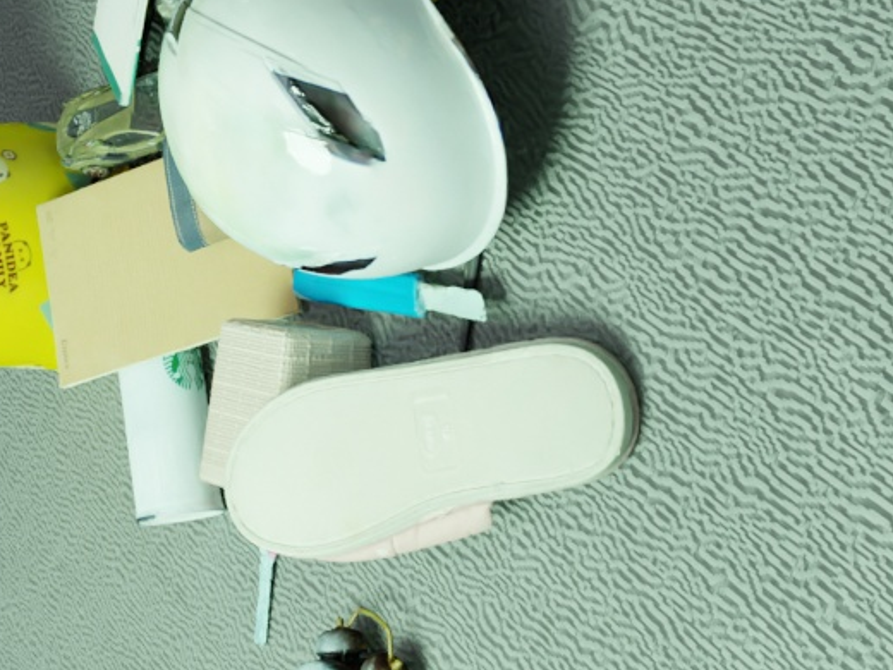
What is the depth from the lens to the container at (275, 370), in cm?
106.1
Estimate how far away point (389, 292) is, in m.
1.02
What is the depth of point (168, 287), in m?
1.18
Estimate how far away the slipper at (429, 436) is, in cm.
94.2
